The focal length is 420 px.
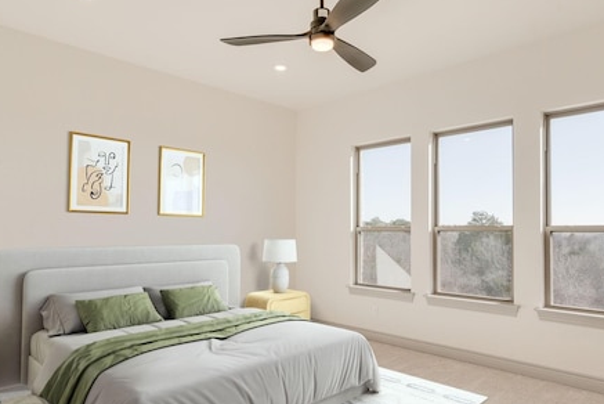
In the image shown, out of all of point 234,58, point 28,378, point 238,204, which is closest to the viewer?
point 28,378

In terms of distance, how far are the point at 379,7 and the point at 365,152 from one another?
7.56ft

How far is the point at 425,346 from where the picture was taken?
446cm

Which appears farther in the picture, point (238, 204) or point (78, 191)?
point (238, 204)

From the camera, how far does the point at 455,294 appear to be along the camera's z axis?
4.36 meters

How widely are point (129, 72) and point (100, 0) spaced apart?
1216 mm

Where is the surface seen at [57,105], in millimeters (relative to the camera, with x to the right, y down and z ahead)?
(-2197, -862, 4072)

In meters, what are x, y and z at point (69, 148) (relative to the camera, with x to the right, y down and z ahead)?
(-2.12, -0.48, 4.12)

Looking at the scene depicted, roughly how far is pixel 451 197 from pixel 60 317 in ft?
12.5

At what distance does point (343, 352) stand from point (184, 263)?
2253 millimetres

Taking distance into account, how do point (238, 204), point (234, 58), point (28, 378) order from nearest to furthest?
1. point (28, 378)
2. point (234, 58)
3. point (238, 204)

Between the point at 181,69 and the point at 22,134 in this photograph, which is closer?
the point at 22,134

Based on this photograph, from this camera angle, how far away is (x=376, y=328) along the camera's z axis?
500 cm

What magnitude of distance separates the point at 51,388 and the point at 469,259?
3.70 metres

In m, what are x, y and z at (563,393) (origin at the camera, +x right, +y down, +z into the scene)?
(2.14, 1.57, 3.25)

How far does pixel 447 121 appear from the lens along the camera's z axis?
443 centimetres

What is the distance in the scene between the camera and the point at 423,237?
4.59m

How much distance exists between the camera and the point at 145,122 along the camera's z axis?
182 inches

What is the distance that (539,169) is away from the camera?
374cm

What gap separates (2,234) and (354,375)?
10.3ft

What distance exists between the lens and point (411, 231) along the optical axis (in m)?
4.73

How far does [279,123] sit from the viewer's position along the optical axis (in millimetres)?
5937

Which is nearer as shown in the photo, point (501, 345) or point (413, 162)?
point (501, 345)
